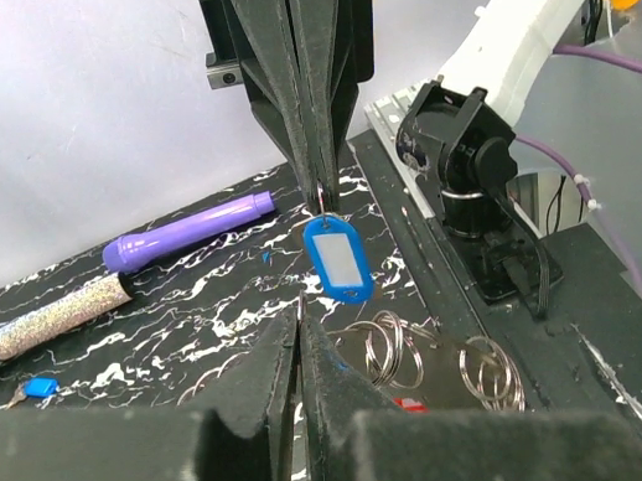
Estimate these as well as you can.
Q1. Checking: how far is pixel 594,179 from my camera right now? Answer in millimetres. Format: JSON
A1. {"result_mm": 491}

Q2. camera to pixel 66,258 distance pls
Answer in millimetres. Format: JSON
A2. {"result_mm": 755}

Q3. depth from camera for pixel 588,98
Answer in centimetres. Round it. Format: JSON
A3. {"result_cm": 58}

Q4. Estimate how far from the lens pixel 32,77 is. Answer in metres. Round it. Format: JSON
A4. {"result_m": 0.58}

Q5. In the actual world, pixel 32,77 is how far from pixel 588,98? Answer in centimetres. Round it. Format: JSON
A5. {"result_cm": 66}

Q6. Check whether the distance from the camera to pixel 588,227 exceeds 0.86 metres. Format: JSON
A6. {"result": false}

